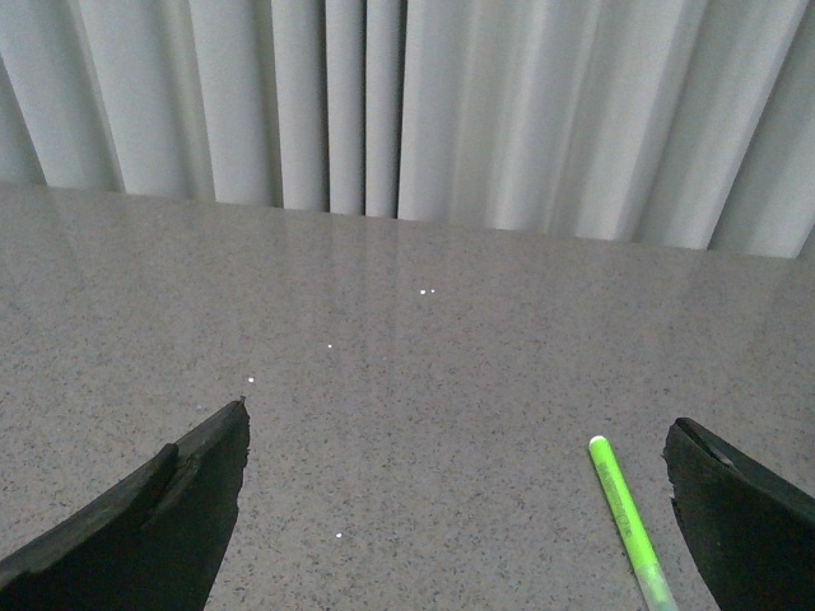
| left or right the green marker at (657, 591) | right |
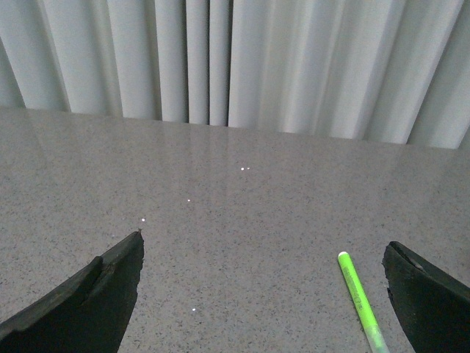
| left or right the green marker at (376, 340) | right |
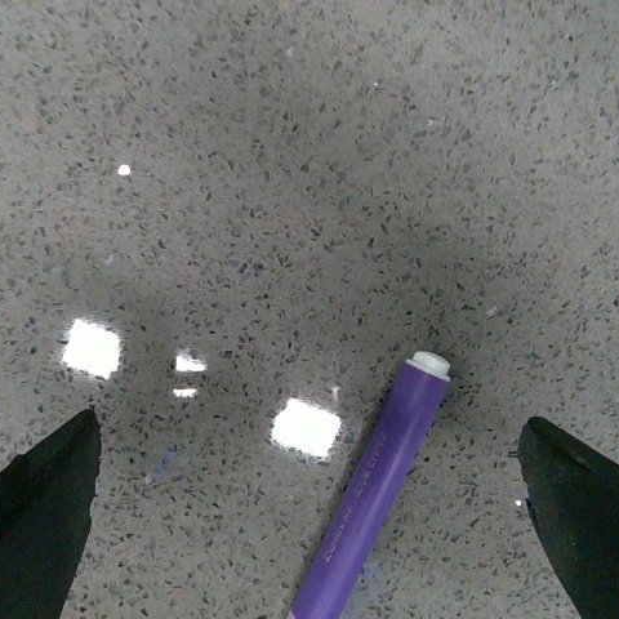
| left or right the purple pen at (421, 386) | right |
